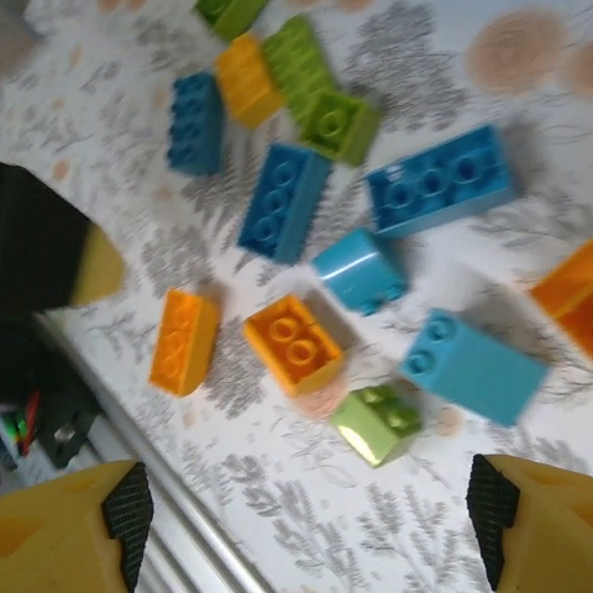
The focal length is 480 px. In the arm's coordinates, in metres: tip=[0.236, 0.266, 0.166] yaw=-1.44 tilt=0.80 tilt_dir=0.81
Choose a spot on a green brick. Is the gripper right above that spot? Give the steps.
Green brick: pixel (378, 423)
Spot straight below the gripper: (476, 419)
Error right in the image: about -0.041 m
Error up in the image: about -0.002 m
Image right, in the arm's axes = (cos(yaw), sin(yaw)) = (cos(-1.44), sin(-1.44)) = (0.130, -0.991)
Image up, in the arm's axes = (-sin(yaw), cos(yaw)) = (0.991, 0.130)
Move = error right * image right + error up * image up = -0.041 * (0.130, -0.991) + (-0.002) * (0.991, 0.130) = (-0.007, 0.040) m
New position = tip + move = (0.236, 0.266) + (-0.007, 0.040) = (0.229, 0.306) m
Distance to move = sqrt((-0.007)^2 + 0.040^2) = 0.041 m
Lined up (within 0.02 m)? 0.041 >= 0.02, so no
